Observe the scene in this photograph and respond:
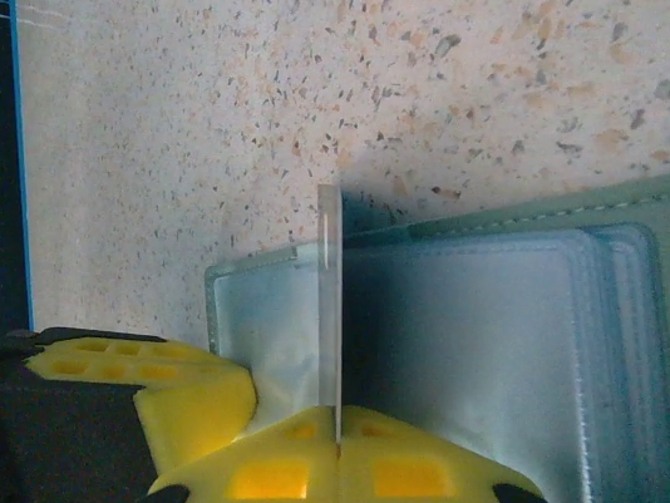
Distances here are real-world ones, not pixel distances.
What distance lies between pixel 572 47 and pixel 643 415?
0.058 metres

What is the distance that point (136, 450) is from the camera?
4.92 inches

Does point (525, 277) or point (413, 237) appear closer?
point (525, 277)

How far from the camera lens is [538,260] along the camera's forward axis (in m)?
0.080

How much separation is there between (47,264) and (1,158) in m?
0.268

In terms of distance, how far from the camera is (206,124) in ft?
0.593

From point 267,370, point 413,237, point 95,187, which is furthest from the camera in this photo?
point 95,187

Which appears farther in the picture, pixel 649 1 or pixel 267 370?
pixel 267 370

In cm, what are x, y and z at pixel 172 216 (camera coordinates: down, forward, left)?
(-1.5, 20.9, 7.0)

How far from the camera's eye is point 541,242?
0.080m

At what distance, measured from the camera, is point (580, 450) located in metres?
0.076

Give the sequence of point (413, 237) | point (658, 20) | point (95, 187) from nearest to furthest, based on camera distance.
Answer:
point (658, 20) → point (413, 237) → point (95, 187)

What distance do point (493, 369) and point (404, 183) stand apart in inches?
1.71

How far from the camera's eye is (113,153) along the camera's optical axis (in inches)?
10.63

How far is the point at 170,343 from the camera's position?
0.549 ft

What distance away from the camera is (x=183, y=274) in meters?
0.203

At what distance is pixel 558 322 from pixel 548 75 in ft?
0.134

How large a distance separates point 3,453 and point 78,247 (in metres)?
0.254

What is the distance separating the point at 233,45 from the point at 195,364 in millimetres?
104

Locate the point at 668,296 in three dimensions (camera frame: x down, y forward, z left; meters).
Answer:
(0.006, 0.070, -0.048)

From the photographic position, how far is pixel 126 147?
252mm

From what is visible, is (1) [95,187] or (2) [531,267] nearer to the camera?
(2) [531,267]

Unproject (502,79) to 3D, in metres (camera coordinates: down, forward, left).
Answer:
(-0.031, 0.089, -0.030)
